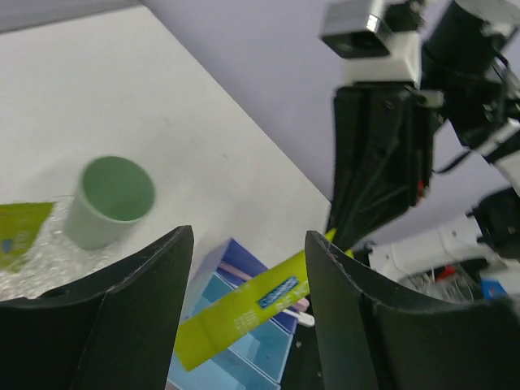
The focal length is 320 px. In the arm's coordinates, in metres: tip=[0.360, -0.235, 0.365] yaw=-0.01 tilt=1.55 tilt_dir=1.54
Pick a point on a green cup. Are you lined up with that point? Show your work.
Green cup: at (114, 195)
Spot straight below the gripper: (67, 354)
Offset right in the image ≈ -0.019 m (as if seen from straight overhead; perspective puts the point's pixel right of the landing spot)
Offset up in the image ≈ 0.184 m
Image right, in the arm's axes = (cos(yaw), sin(yaw)) = (cos(-0.01), sin(-0.01)) = (1.000, -0.010)
Image up, in the arm's axes = (-sin(yaw), cos(yaw)) = (0.010, 1.000)
Move = offset right × image right + offset up × image up = -0.019 × (1.000, -0.010) + 0.184 × (0.010, 1.000) = (-0.017, 0.184) m
New position = tip + move = (0.360, -0.235) + (-0.017, 0.184) = (0.343, -0.051) m
Distance to move = √((-0.017)² + 0.184²) = 0.185 m
Lined up (within 0.02 m)? 0.185 ≥ 0.02, so no
